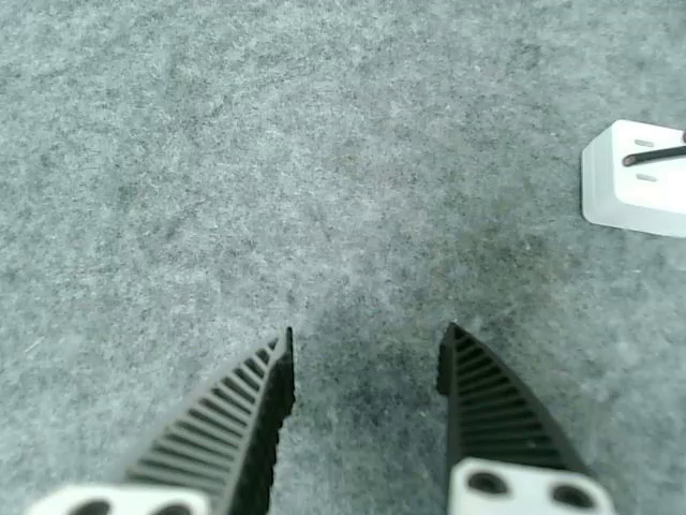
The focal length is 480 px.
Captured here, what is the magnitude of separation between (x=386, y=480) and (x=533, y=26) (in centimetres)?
17.3

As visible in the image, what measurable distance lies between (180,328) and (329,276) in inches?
2.00

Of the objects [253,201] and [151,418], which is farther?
[253,201]

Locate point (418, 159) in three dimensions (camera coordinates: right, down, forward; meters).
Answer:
(0.028, -0.035, 0.173)

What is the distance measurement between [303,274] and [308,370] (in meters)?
0.03

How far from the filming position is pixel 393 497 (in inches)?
5.56

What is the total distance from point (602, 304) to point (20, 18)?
0.24m

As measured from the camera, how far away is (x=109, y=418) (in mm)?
148

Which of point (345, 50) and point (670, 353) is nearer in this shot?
point (670, 353)

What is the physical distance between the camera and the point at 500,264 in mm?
161

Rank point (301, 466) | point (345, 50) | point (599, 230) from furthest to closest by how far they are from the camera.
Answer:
point (345, 50), point (599, 230), point (301, 466)

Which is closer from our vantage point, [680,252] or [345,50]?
[680,252]

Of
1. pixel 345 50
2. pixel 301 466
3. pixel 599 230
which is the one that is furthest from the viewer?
pixel 345 50

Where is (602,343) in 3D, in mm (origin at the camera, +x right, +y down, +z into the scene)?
(83, 27, 154)

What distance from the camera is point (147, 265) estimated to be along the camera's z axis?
0.531 ft

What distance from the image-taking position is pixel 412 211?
6.57 inches

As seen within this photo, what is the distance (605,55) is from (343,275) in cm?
13.2

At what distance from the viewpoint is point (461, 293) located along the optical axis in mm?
159

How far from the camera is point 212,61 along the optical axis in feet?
0.61

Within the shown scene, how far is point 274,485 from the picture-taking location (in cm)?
14.1

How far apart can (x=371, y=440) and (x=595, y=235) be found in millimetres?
101

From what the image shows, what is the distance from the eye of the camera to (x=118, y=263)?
162 mm

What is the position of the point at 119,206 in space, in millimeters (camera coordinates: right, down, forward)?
(-77, -18, 168)
